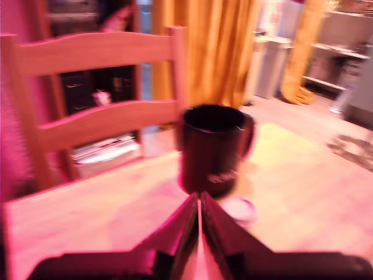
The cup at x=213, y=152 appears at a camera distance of 0.3 metres.
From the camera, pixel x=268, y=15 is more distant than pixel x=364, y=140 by 0.4 metres.
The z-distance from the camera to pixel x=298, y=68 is 2.6 metres.
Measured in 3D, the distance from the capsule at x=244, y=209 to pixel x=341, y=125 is 2.3 metres.
